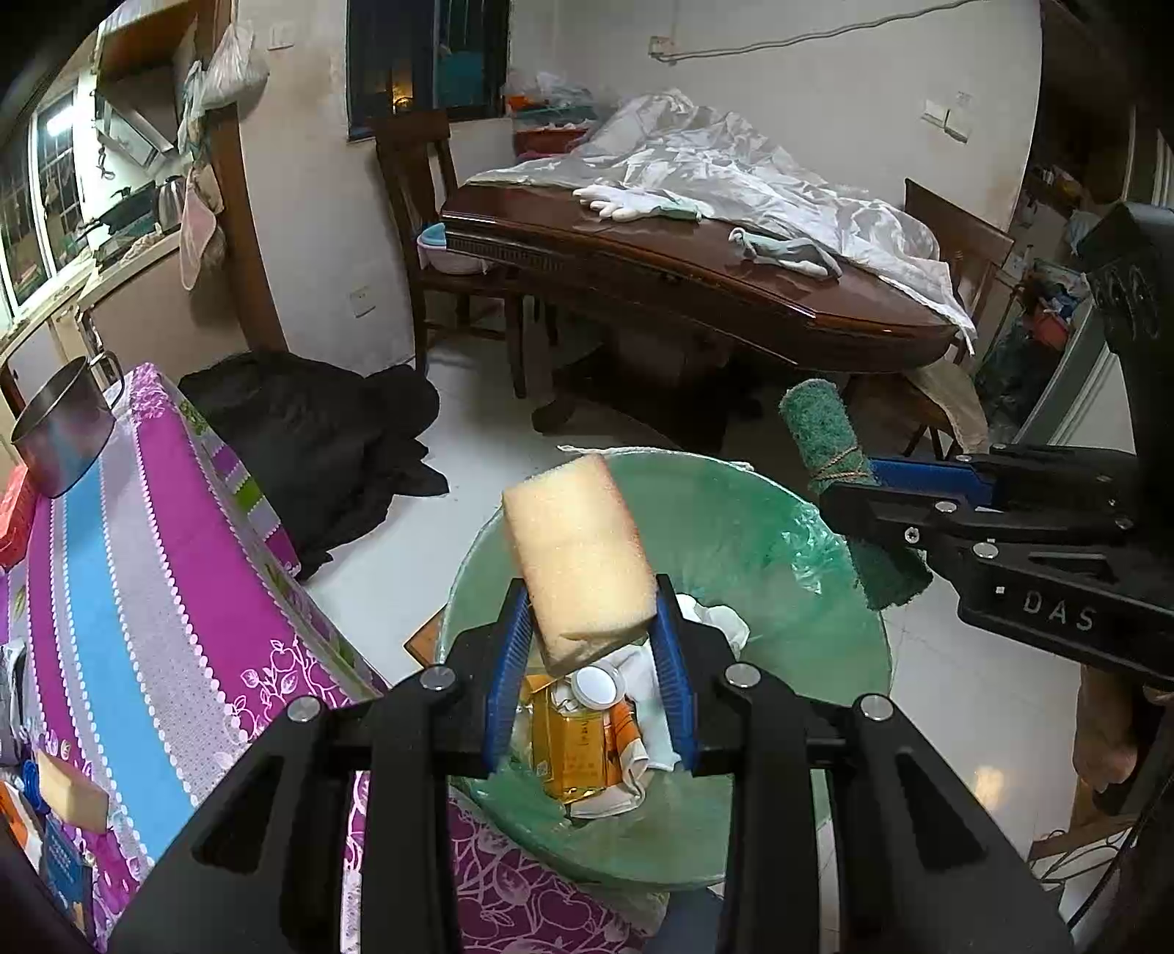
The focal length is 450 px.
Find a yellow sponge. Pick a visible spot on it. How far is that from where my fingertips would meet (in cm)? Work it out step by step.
Where the fingertips would meet: pixel (590, 601), depth ≈ 13.1 cm
Yellow sponge: pixel (580, 551), depth ≈ 11.0 cm
Forward = object depth - fingertip depth = 11.0 - 13.1 = -2.1 cm
Right of the fingertips ≈ -0.2 cm
Down from the fingertips ≈ -1.8 cm
Distance = √(forward² + right² + down²) = √((-2.1)² + (-0.2)² + (-1.8)²) = 2.8 cm
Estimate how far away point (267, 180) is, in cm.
76.2
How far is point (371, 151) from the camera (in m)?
0.99
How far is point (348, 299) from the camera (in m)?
1.24
